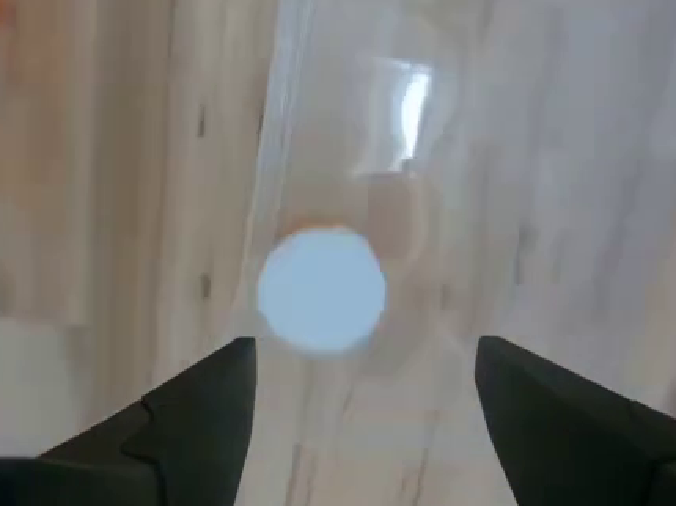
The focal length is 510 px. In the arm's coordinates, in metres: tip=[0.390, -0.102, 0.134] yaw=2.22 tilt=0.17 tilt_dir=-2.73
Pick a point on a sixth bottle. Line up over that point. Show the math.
Sixth bottle: pixel (323, 289)
Going straight down, the gripper lands at: (341, 281)
Gap right in the picture: about -0.006 m
Gap up in the picture: about -0.003 m
Picture right, in the arm's axes = (cos(yaw), sin(yaw)) = (cos(2.22), sin(2.22)) = (-0.605, 0.797)
Picture up, in the arm's axes = (-sin(yaw), cos(yaw)) = (-0.797, -0.605)
Move = gap right * picture right + gap up * picture up = -0.006 * (-0.605, 0.797) + (-0.003) * (-0.797, -0.605) = (0.006, -0.003) m
Target = tip + move = (0.390, -0.102) + (0.006, -0.003) = (0.396, -0.105) m
Distance to move = sqrt(0.006^2 + (-0.003)^2) = 0.007 m
Lined up already (within 0.02 m)? 0.007 < 0.02, so yes
